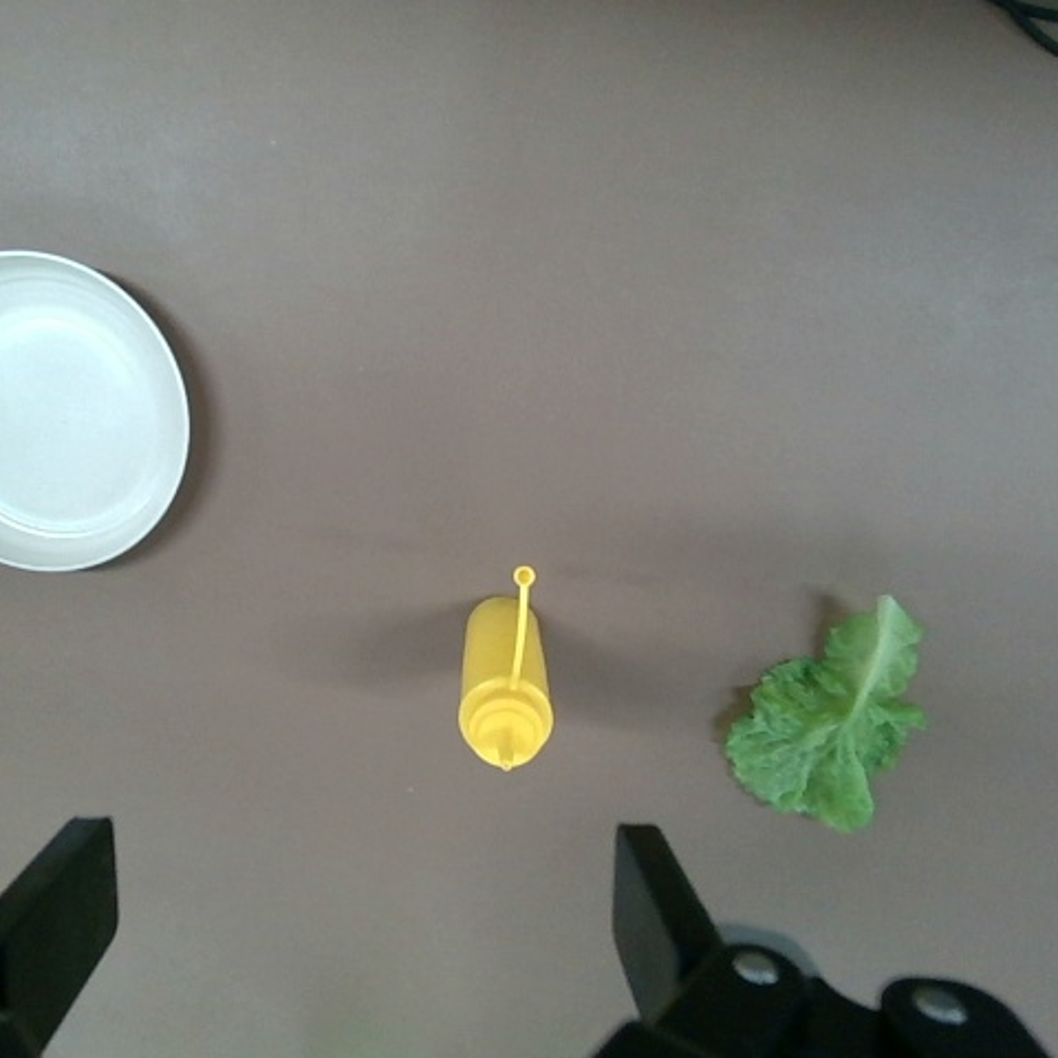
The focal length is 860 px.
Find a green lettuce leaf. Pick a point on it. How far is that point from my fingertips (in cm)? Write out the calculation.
Where the fingertips would meet: at (372, 843), depth ≈ 16.4 cm
Green lettuce leaf: at (827, 721), depth ≈ 54.8 cm
Forward = object depth - fingertip depth = 54.8 - 16.4 = 38.4 cm
Right of the fingertips ≈ 26.9 cm
Down from the fingertips ≈ 6.3 cm
Distance = sqrt(forward^2 + right^2 + down^2) = sqrt(38.4^2 + 26.9^2 + 6.3^2) = 47.3 cm
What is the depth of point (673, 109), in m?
0.489
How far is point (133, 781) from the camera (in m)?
0.615
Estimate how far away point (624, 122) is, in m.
0.492
